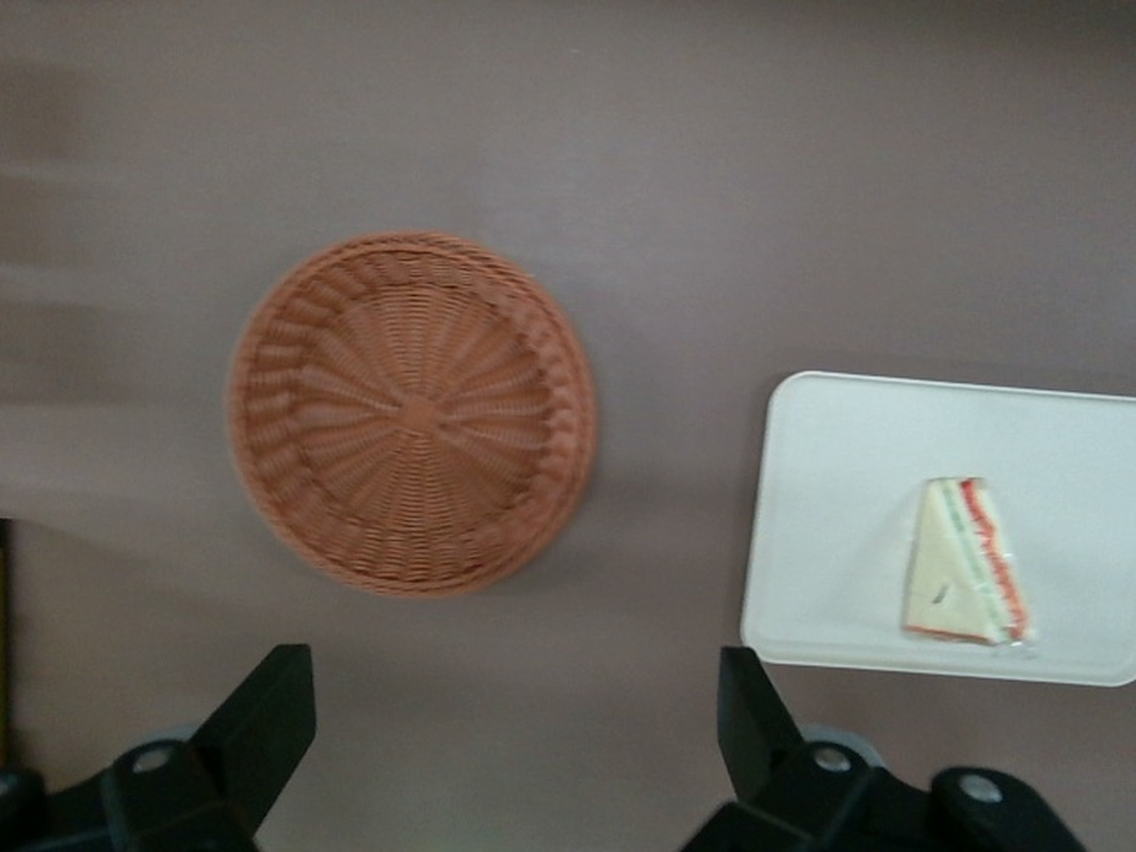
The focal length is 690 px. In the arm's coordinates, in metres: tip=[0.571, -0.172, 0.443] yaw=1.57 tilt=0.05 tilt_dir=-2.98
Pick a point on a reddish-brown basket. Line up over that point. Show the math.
Reddish-brown basket: at (410, 412)
Where the gripper would land: (559, 441)
Gap right in the image ≈ -0.125 m
Gap up in the image ≈ 0.023 m
Image right, in the arm's axes = (cos(yaw), sin(yaw)) = (cos(1.57), sin(1.57)) = (0.001, 1.000)
Image up, in the arm's axes = (-sin(yaw), cos(yaw)) = (-1.000, 0.001)
Move = gap right × image right + gap up × image up = -0.125 × (0.001, 1.000) + 0.023 × (-1.000, 0.001) = (-0.023, -0.125) m
Target = tip + move = (0.571, -0.172) + (-0.023, -0.125) = (0.548, -0.297) m
Length of the move = √((-0.023)² + (-0.125)²) = 0.127 m
Lined up before moving (within 0.02 m)? 0.127 ≥ 0.02, so no
